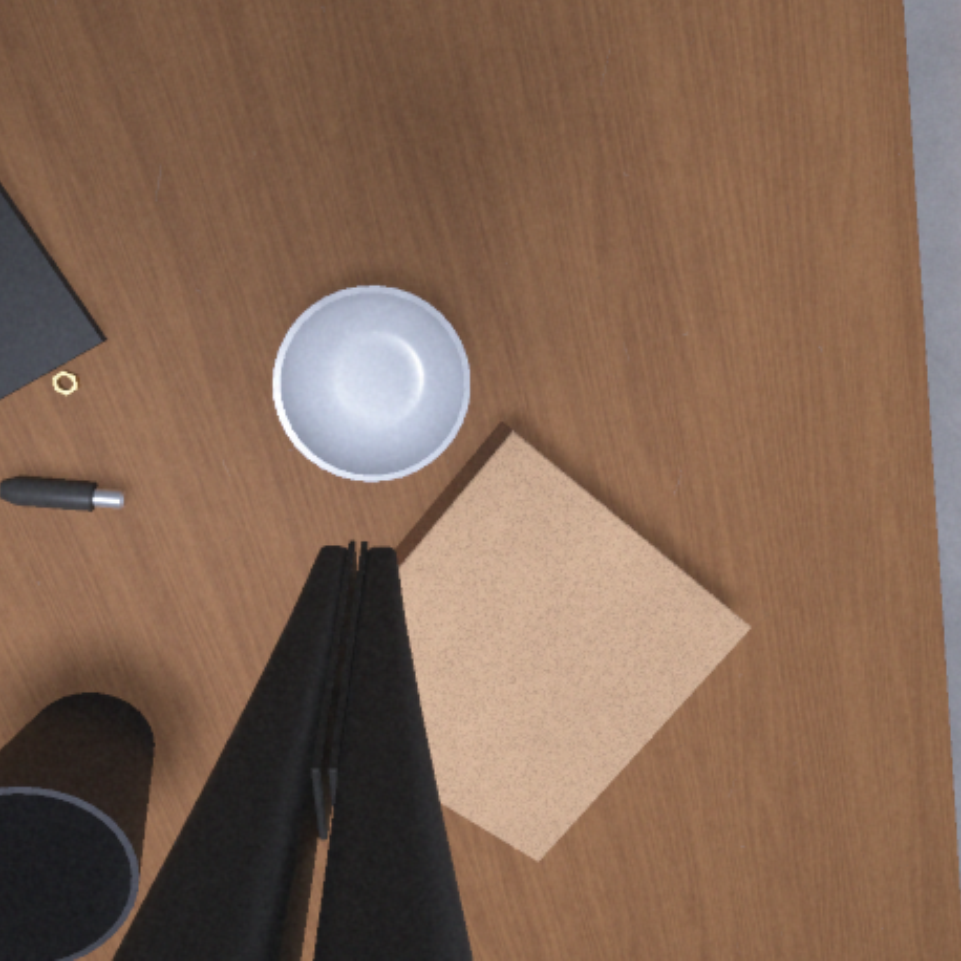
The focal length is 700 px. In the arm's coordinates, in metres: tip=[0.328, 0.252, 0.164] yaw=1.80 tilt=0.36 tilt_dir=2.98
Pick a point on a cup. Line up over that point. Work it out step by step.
Cup: at (32, 846)
Where the gripper would land: (340, 370)
Gap right in the image ≈ -0.150 m
Gap up in the image ≈ -0.227 m
Image right, in the arm's axes = (cos(yaw), sin(yaw)) = (cos(1.80), sin(1.80)) = (-0.227, 0.974)
Image up, in the arm's axes = (-sin(yaw), cos(yaw)) = (-0.974, -0.227)
Move = gap right · image right + gap up · image up = -0.150 · (-0.227, 0.974) + (-0.227) · (-0.974, -0.227) = (0.255, -0.095) m
New position = tip + move = (0.328, 0.252) + (0.255, -0.095) = (0.583, 0.157) m
Length of the move = √(0.255² + (-0.095)²) = 0.272 m
Lined up before the move (within 0.02 m)? 0.272 ≥ 0.02, so no
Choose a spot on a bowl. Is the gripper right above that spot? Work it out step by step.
Bowl: at (372, 382)
Where the gripper would land: (340, 370)
Gap right in the image ≈ 0.015 m
Gap up in the image ≈ -0.006 m
Image right, in the arm's axes = (cos(yaw), sin(yaw)) = (cos(1.80), sin(1.80)) = (-0.227, 0.974)
Image up, in the arm's axes = (-sin(yaw), cos(yaw)) = (-0.974, -0.227)
Move = gap right · image right + gap up · image up = 0.015 · (-0.227, 0.974) + (-0.006) · (-0.974, -0.227) = (0.002, 0.016) m
New position = tip + move = (0.328, 0.252) + (0.002, 0.016) = (0.330, 0.268) m
Length of the move = √(0.002² + 0.016²) = 0.016 m
Lined up (within 0.02 m)? 0.016 < 0.02, so yes
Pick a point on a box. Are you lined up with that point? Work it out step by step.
Box: at (544, 641)
Where the gripper would land: (340, 370)
Gap right in the image ≈ 0.104 m
Gap up in the image ≈ -0.137 m
Image right, in the arm's axes = (cos(yaw), sin(yaw)) = (cos(1.80), sin(1.80)) = (-0.227, 0.974)
Image up, in the arm's axes = (-sin(yaw), cos(yaw)) = (-0.974, -0.227)
Move = gap right · image right + gap up · image up = 0.104 · (-0.227, 0.974) + (-0.137) · (-0.974, -0.227) = (0.110, 0.132) m
New position = tip + move = (0.328, 0.252) + (0.110, 0.132) = (0.438, 0.384) m
Length of the move = √(0.110² + 0.132²) = 0.172 m
Lined up (within 0.02 m)? 0.172 ≥ 0.02, so no
